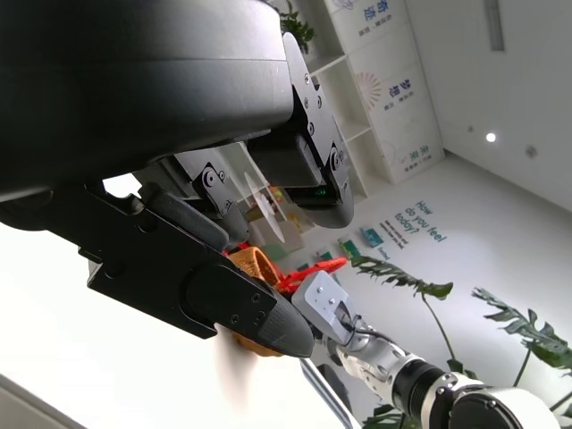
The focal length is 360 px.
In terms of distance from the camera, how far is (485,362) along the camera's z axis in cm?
235.8

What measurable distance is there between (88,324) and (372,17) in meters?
3.744

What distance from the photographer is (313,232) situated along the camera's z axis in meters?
4.341

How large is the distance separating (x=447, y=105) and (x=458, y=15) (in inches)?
38.68

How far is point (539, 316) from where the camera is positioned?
94.14 inches

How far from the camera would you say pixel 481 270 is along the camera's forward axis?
2.877 m

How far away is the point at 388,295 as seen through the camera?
3.152m

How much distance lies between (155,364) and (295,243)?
11.914ft

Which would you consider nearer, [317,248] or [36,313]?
[36,313]

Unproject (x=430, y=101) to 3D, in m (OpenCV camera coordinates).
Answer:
(1.524, -1.237, 3.851)

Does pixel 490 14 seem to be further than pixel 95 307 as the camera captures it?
Yes

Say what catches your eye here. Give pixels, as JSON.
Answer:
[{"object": "basket", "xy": [255, 263]}]

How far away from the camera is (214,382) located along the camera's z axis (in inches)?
16.77

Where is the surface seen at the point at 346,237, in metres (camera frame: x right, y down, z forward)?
(0.624, 0.256, 3.996)

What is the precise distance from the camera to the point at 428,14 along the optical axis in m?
3.110

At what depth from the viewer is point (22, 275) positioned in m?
0.244

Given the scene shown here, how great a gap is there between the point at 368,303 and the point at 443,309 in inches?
25.51

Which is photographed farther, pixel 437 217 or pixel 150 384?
pixel 437 217
